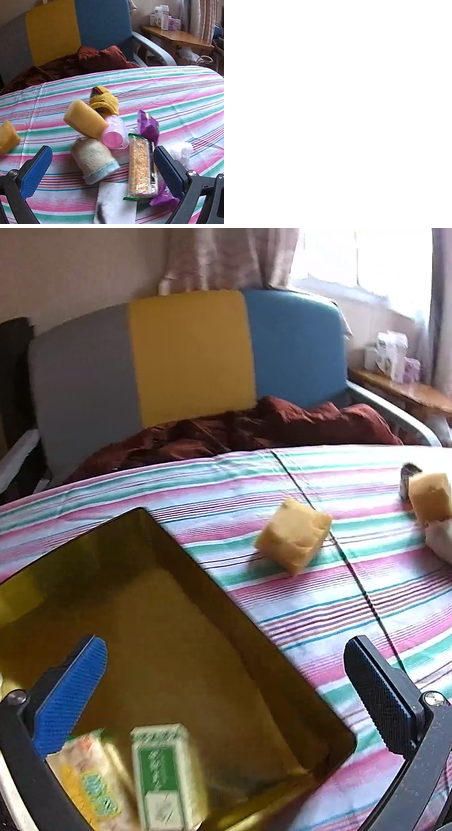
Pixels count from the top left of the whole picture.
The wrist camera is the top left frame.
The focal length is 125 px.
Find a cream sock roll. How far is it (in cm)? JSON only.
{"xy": [93, 160], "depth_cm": 17.0}
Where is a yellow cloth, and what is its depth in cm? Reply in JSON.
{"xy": [105, 99], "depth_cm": 24.6}
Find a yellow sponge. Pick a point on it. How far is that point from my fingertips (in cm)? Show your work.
Where the fingertips would meet: pixel (103, 144), depth ~ 12.9 cm
Yellow sponge: pixel (84, 121), depth ~ 18.2 cm
Forward = object depth - fingertip depth = 18.2 - 12.9 = 5.3 cm
Right of the fingertips ~ -2.7 cm
Down from the fingertips ~ -2.0 cm
Total distance = sqrt(forward**2 + right**2 + down**2) = sqrt(5.3**2 + (-2.7)**2 + (-2.0)**2) = 6.3 cm
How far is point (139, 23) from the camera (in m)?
0.94
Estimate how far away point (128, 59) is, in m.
0.85
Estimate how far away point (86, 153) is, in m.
0.18
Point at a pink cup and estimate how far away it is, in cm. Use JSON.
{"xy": [115, 135], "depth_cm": 19.0}
